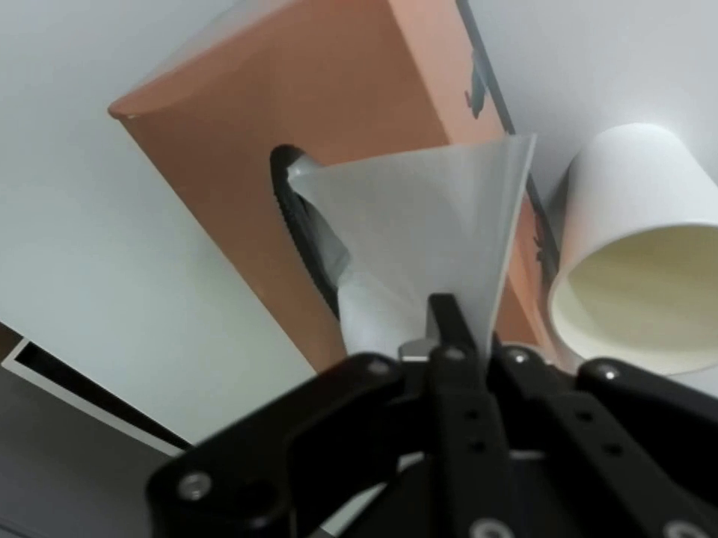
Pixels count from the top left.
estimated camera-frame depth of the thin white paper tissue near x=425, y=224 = 17 centimetres
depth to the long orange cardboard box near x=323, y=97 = 19 centimetres
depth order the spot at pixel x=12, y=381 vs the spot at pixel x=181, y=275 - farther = the spot at pixel x=12, y=381
